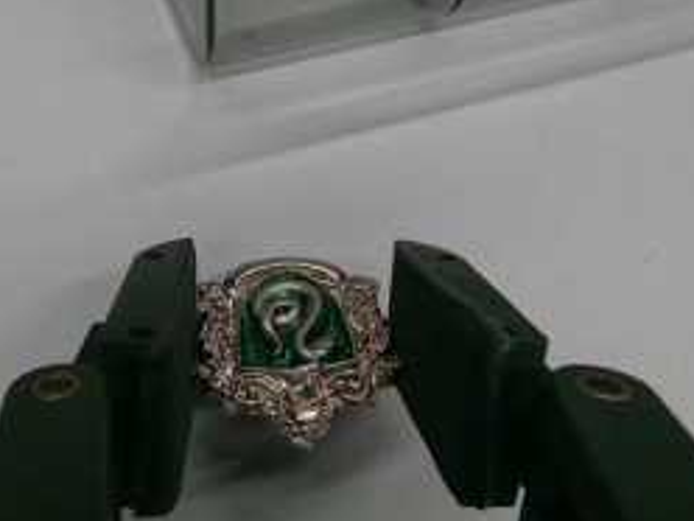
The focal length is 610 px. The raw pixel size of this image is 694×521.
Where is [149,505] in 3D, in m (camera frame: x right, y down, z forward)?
(-0.026, 0.032, 0.075)

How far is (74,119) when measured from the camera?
12.9 cm

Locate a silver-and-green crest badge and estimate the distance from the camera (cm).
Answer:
(295, 348), 9.2 cm

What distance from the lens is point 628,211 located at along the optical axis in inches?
5.84

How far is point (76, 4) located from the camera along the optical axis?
5.67 inches

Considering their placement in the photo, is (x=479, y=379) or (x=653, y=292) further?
(x=653, y=292)

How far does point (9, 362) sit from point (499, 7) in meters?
0.143

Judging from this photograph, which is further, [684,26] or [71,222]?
[684,26]

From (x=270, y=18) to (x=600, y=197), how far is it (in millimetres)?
84

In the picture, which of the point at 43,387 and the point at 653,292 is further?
the point at 653,292

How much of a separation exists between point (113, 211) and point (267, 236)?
33 millimetres

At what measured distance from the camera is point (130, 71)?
13.8cm

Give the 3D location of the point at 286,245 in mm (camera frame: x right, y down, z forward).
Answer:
(-13, -3, 126)

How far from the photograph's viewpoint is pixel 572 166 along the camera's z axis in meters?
0.151

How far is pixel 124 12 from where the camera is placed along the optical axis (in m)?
0.146

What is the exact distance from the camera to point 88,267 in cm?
11.4

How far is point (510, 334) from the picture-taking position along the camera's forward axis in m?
0.079

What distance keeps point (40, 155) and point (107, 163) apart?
0.58 inches
